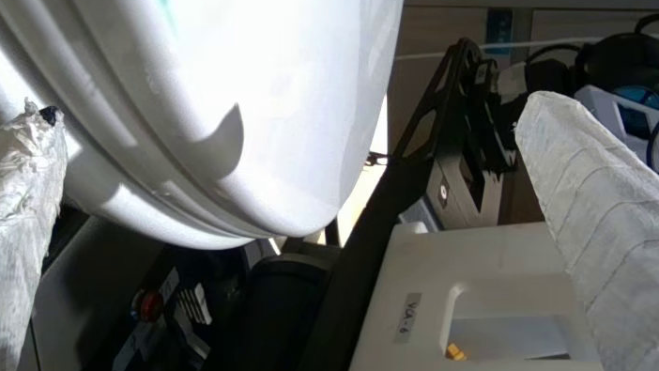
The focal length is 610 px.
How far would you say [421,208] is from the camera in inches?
19.67

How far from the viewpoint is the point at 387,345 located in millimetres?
415

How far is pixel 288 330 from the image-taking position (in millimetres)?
507

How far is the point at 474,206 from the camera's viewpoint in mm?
617

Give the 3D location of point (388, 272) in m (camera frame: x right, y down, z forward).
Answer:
(0.042, 0.065, 0.469)

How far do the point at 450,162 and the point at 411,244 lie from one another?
10.7 centimetres

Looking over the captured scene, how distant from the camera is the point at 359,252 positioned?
487mm

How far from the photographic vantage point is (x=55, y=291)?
390 millimetres

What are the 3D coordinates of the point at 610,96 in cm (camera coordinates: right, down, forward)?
(24.5, -8.0, 57.0)

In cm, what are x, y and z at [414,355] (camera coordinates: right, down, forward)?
(5.2, 10.7, 40.1)

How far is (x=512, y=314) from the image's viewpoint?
44.0cm

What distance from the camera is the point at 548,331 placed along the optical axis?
44.9cm

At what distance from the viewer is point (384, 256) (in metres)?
0.481

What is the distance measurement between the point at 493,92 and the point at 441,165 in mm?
147

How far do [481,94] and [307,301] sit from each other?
0.901 ft
